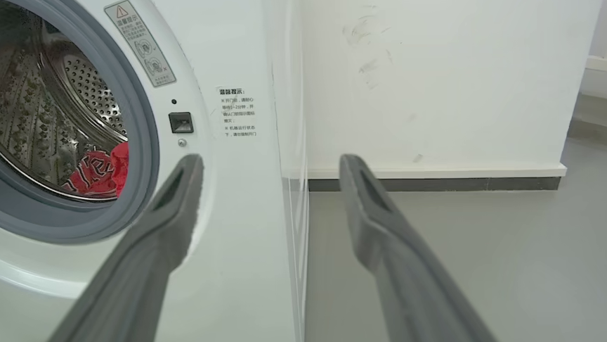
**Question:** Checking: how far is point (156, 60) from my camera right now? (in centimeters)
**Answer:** 30.3 cm

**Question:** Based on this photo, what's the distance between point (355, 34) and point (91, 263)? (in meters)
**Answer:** 0.736 m

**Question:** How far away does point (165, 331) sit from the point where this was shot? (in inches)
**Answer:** 19.0 in

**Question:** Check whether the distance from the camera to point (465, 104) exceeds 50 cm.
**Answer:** yes

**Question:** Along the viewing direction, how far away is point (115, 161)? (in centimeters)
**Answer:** 48.8 cm

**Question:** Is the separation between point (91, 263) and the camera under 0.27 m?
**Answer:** no

